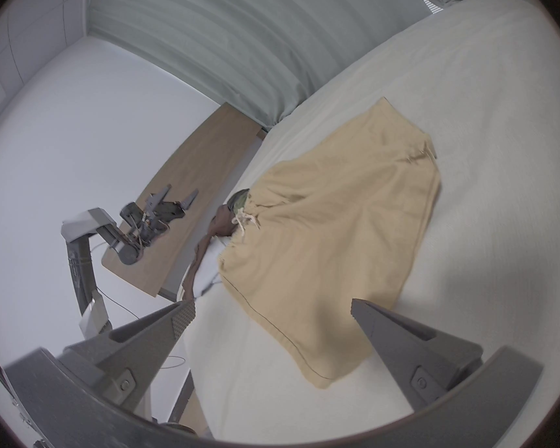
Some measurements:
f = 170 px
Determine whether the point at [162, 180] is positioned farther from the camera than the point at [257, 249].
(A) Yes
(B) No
(A) Yes
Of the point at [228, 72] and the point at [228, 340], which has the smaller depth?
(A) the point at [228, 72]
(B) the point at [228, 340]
(B) the point at [228, 340]
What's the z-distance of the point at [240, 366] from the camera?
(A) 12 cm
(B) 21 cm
(B) 21 cm
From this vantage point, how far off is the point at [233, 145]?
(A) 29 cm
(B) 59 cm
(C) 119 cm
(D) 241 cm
(C) 119 cm
